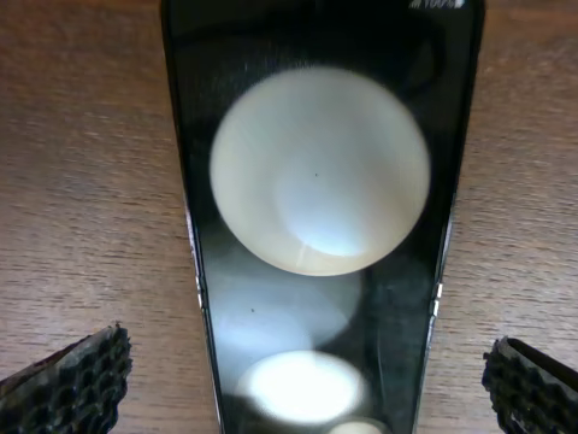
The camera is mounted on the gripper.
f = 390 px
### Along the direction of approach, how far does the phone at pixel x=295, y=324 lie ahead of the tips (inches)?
around 0.9 inches

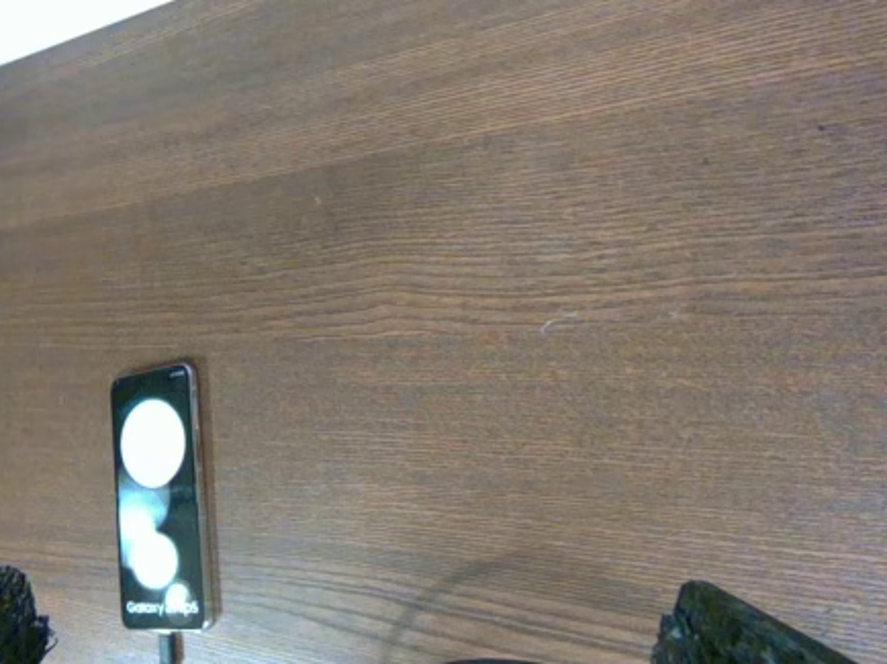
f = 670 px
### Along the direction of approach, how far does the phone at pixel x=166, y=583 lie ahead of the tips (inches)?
around 9.7 inches

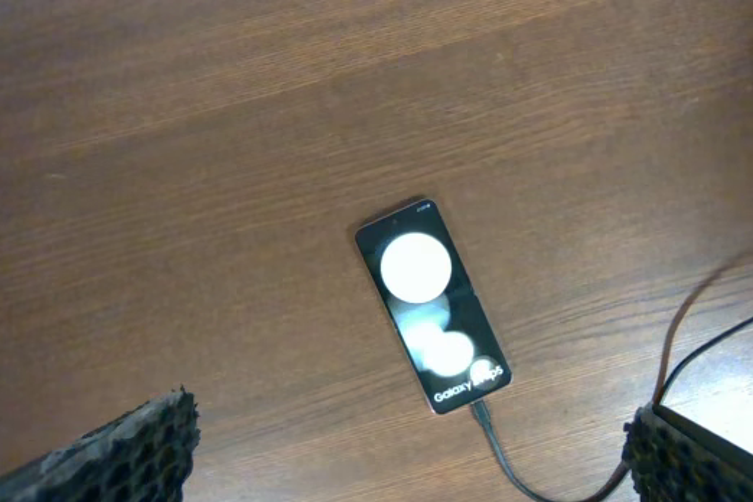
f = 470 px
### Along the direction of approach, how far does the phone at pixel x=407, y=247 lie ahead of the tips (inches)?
around 10.7 inches

